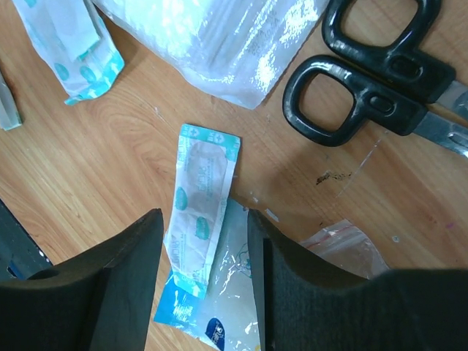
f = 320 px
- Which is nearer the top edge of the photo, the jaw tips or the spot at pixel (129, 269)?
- The jaw tips.
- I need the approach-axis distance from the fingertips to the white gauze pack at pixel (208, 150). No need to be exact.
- About 3 cm.
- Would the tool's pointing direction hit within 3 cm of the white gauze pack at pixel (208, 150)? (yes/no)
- Yes.
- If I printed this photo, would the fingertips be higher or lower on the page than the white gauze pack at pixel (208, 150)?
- Lower.
